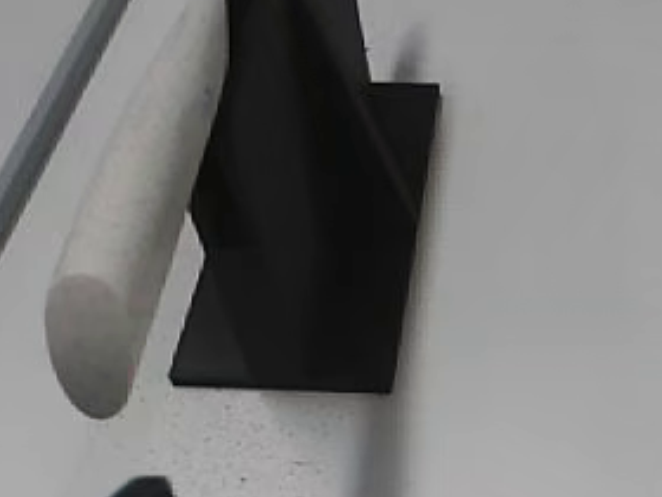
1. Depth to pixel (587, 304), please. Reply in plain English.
Measured from the camera, pixel (587, 304) is 16.1 in away.
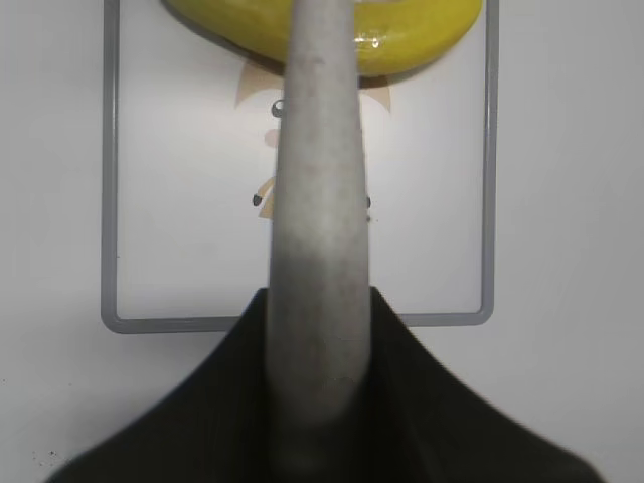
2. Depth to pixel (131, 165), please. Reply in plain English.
Measured from the camera, pixel (131, 165) is 10.7 in away.
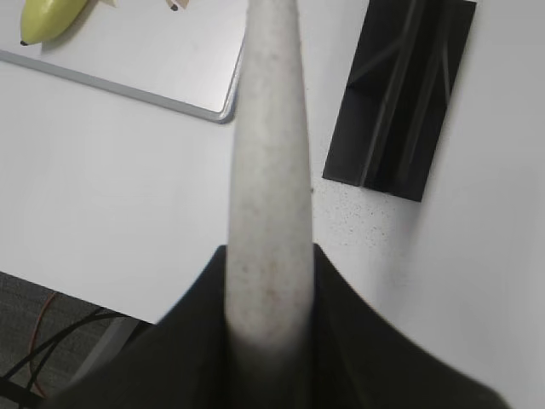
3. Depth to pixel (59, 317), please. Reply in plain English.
Measured from the camera, pixel (59, 317) is 44.6 in away.
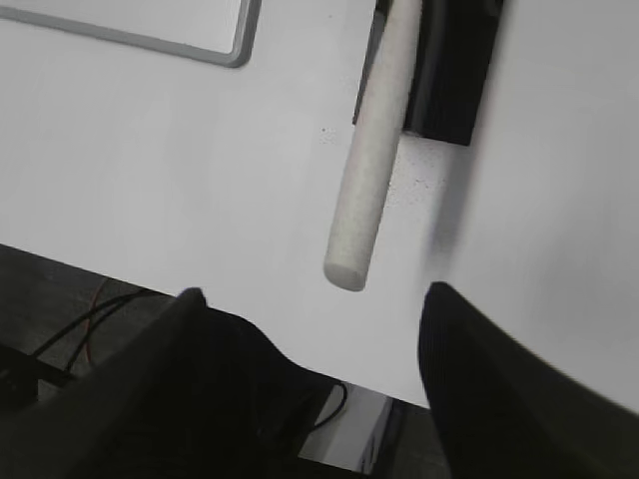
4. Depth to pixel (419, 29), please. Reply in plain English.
Measured from the camera, pixel (419, 29) is 7.7 in away.
